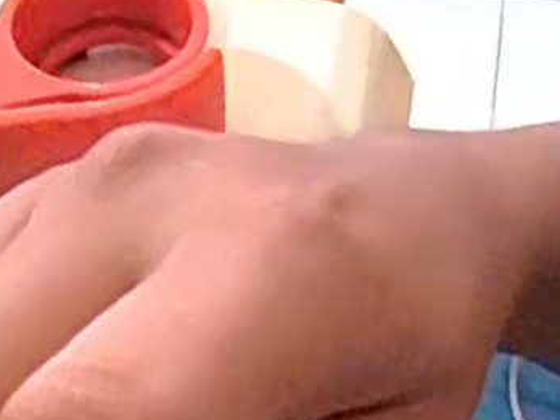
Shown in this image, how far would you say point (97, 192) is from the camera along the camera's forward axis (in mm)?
171

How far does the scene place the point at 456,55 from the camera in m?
1.852

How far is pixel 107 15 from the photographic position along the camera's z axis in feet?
1.649

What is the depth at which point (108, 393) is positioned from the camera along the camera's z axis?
125 millimetres

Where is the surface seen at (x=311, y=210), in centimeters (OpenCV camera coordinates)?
(0.4, 0.0, 16.6)

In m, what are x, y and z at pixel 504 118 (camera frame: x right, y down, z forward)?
(0.336, -0.137, 1.766)

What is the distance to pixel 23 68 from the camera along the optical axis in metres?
0.451

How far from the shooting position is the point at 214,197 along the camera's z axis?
166mm

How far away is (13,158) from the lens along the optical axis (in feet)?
1.499

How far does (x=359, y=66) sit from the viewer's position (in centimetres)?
53.8

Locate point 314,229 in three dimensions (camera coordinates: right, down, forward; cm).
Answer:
(0.5, 0.3, 16.3)

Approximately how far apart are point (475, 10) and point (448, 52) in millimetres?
116

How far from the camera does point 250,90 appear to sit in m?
0.538
